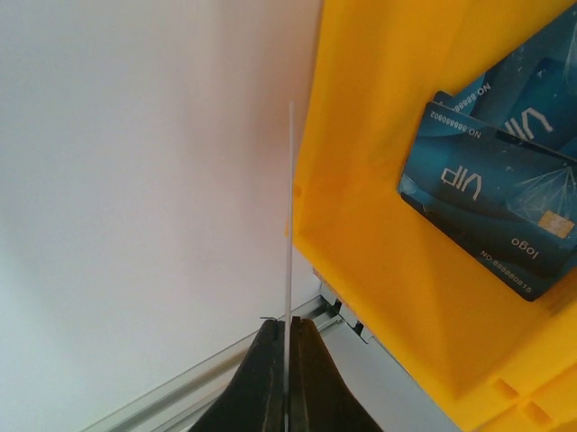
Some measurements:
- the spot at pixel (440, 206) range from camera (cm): 19.0
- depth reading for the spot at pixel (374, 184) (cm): 20.1
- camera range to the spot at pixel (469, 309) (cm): 16.2
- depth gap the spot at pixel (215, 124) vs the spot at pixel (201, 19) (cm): 3.4
